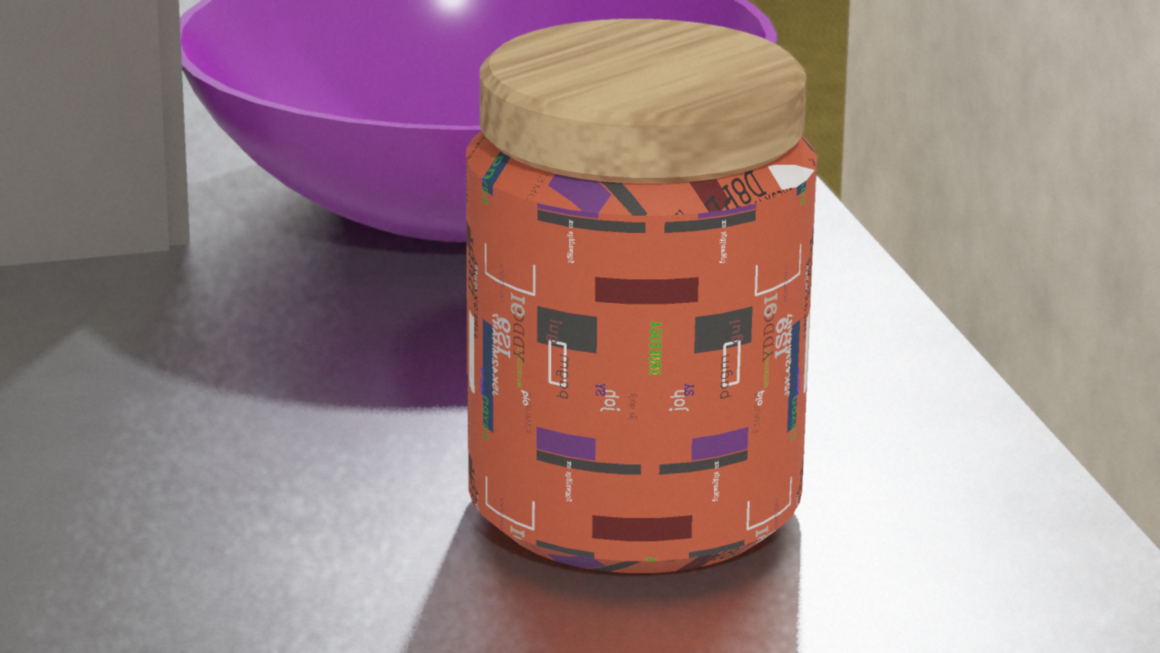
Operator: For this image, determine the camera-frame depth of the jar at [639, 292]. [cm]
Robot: Roughly 59.3 cm
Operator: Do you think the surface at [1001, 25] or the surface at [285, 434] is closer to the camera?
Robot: The surface at [285, 434]
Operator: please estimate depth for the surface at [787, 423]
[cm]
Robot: Roughly 62.4 cm
